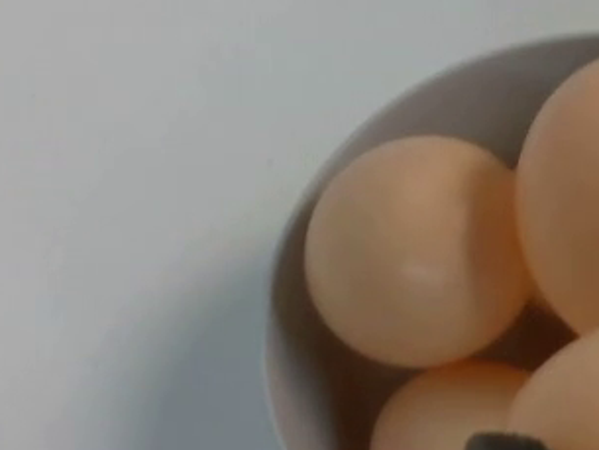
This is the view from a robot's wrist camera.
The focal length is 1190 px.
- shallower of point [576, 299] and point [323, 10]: point [576, 299]
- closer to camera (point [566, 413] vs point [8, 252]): point [566, 413]
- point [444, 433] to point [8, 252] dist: 14.7 cm
